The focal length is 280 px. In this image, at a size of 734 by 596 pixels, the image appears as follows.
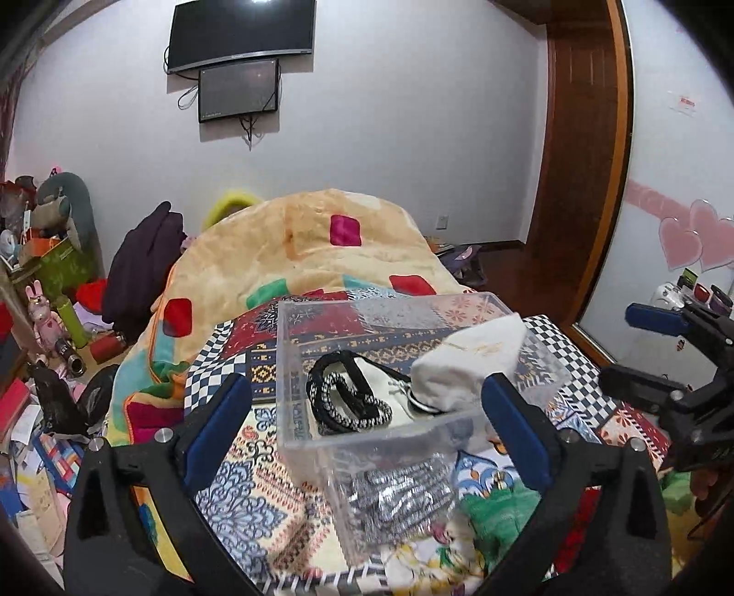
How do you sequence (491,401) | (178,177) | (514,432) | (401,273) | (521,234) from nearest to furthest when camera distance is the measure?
(514,432) → (491,401) → (401,273) → (178,177) → (521,234)

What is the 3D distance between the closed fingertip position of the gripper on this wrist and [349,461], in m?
0.10

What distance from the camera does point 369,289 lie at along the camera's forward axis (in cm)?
51.1

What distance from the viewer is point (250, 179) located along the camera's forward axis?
128.3 centimetres

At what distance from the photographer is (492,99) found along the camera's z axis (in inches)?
55.92

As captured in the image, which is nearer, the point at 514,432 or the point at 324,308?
the point at 514,432

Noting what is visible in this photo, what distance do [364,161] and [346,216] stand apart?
2.902ft

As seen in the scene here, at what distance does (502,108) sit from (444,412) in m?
2.07

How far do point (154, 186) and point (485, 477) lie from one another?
167.6 cm

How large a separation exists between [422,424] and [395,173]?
1.59 m

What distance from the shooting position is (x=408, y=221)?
2.789 ft

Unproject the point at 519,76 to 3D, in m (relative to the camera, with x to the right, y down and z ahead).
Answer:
(1.106, -1.600, 1.354)

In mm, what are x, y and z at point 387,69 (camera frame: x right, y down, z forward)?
(110, -1232, 1166)

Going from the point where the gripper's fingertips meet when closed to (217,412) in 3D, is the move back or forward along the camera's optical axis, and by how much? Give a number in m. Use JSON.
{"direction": "back", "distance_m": 0.054}

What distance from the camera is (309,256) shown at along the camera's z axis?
0.65 m

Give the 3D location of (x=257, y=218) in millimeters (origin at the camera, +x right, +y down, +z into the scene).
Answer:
(-285, -203, 674)

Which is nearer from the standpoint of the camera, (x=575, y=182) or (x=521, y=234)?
(x=575, y=182)

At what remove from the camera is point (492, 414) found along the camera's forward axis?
3.72 inches

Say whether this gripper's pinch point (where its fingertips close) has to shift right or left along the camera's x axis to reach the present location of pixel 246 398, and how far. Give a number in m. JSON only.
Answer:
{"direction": "left", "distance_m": 0.048}

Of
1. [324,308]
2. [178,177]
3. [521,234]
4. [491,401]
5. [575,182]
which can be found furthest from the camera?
[521,234]

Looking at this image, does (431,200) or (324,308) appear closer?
(324,308)

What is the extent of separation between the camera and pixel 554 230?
1777 mm

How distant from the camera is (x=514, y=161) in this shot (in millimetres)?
1743

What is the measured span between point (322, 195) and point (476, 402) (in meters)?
0.70

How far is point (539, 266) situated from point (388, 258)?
183.6cm

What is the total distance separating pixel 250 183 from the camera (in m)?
1.29

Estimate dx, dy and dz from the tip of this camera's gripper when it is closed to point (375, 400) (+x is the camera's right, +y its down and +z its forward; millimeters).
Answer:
(7, 59, 111)
